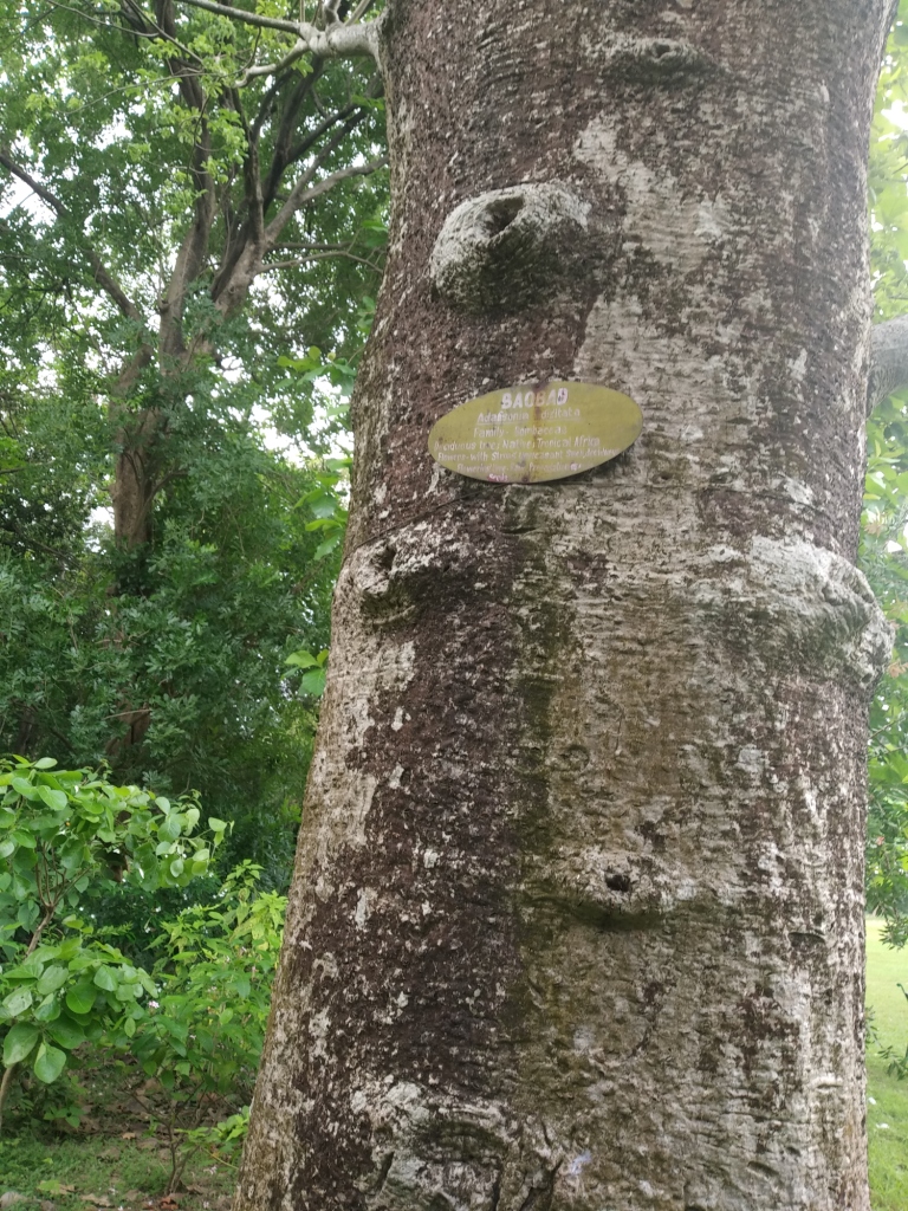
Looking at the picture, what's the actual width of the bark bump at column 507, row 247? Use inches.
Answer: Approximately 9.5 inches.
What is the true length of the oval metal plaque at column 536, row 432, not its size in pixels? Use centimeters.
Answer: I'd put the oval metal plaque at column 536, row 432 at 28.7 centimeters.
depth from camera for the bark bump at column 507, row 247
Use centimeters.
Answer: Looks like 165.5 centimeters.
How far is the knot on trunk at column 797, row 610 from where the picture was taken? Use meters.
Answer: About 1.530 meters from the camera.
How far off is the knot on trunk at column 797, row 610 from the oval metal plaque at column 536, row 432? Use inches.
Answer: Around 16.2 inches, point to point.
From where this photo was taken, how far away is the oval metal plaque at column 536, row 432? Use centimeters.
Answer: Roughly 159.4 centimeters.
